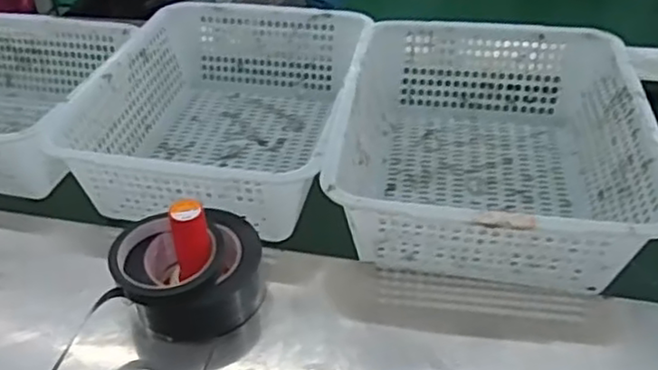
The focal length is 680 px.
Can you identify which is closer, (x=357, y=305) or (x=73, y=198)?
(x=357, y=305)

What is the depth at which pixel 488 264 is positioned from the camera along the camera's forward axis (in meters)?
0.64

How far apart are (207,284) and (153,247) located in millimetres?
72

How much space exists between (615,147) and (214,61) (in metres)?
0.54

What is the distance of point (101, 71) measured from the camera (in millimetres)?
796

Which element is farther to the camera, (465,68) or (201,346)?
(465,68)

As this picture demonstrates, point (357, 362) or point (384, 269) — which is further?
point (384, 269)

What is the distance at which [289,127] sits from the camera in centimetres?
90.7

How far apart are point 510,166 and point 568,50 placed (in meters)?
0.17

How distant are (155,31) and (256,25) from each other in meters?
0.14

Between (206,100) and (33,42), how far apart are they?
27.4cm

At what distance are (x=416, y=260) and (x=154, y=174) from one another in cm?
27.6

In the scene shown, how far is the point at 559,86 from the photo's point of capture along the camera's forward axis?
0.89 metres

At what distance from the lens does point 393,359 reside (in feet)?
1.84

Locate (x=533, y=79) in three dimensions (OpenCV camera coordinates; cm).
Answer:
(25.7, -13.4, 89.7)

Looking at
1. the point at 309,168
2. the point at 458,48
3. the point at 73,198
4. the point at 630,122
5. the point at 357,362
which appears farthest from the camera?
the point at 458,48

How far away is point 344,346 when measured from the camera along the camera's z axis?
0.58m

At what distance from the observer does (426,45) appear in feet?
2.94

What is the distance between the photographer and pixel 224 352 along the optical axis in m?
0.57

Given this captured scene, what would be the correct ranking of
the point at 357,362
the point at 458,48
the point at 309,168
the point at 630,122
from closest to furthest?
1. the point at 357,362
2. the point at 309,168
3. the point at 630,122
4. the point at 458,48

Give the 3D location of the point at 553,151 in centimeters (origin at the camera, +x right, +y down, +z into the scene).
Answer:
(26.6, -3.9, 84.5)

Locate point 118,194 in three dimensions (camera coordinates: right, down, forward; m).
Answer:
(-0.227, 0.011, 0.712)

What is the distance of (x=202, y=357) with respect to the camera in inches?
22.13
